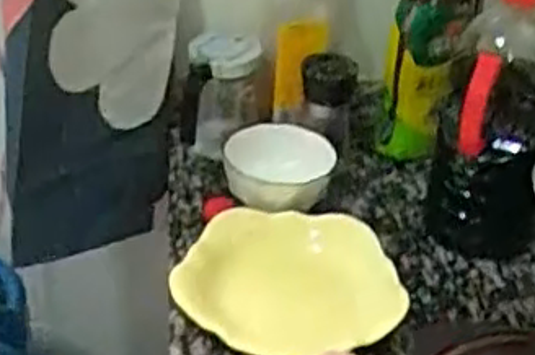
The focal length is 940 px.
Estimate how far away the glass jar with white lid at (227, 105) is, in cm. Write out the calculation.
Edge pixels: (226, 34), (220, 160)
Actual span ≈ 14.0 cm
Span in the image = √((226 - 220)² + (160 - 34)²) = 126 px
Distance = focal length · actual span / span in the image = 940 · 14.0 / 126 = 104.4 cm
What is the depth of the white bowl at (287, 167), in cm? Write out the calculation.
Edge pixels: (222, 163), (336, 163)
Actual span ≈ 11.8 cm
Span in the image = 336 - 222 = 114 px
Distance = focal length · actual span / span in the image = 940 · 11.8 / 114 = 97.3 cm
